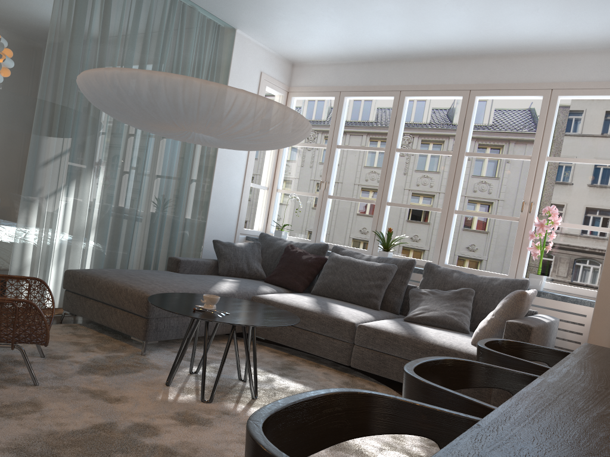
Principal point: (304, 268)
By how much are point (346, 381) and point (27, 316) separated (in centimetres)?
201

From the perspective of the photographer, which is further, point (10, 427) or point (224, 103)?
point (224, 103)

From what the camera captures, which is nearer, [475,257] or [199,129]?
[199,129]

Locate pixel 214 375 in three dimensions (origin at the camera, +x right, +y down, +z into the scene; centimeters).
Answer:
(-55, 65, 321)

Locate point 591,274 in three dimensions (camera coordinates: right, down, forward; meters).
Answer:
(28.14, 0.64, 51.78)

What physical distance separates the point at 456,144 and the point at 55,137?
336 centimetres

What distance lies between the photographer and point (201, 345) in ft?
12.8

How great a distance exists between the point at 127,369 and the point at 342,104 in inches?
144

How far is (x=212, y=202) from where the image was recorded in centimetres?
526

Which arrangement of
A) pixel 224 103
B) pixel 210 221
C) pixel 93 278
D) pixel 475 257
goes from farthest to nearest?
pixel 475 257 → pixel 210 221 → pixel 93 278 → pixel 224 103

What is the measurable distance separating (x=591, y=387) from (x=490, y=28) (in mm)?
3587

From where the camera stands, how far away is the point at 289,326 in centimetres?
394

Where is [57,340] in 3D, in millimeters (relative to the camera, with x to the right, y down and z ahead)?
(-1595, 468, 3394)

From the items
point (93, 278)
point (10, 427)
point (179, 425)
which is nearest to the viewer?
point (10, 427)

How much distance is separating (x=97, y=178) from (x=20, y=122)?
698mm

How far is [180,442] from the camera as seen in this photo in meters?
2.20

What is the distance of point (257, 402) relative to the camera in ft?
9.36

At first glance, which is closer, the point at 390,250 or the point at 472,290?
the point at 472,290

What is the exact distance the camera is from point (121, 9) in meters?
4.08

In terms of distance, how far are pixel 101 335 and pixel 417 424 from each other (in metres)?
3.15

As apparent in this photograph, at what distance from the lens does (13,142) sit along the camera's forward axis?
142 inches

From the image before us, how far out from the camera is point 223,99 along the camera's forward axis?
2759 mm

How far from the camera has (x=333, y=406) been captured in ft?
3.36
